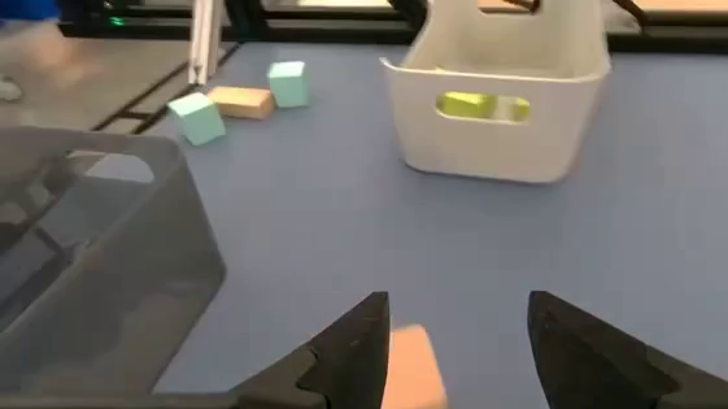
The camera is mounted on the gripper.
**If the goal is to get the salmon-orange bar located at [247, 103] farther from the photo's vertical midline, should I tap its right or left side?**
Right.

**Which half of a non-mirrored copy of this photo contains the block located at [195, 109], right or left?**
Left.

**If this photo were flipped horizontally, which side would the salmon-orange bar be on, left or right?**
Right.

